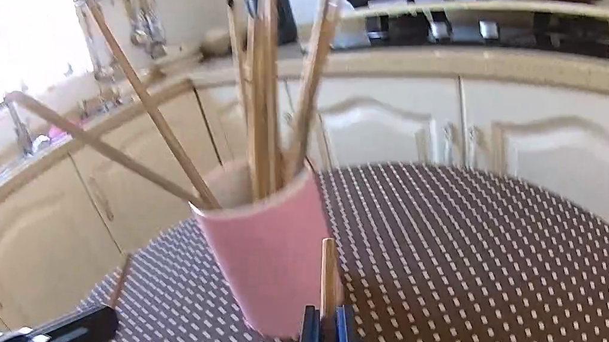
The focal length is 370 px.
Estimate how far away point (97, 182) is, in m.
0.87
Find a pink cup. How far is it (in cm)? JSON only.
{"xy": [266, 245], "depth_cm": 21.6}
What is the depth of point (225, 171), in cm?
26.2
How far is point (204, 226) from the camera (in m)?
0.22
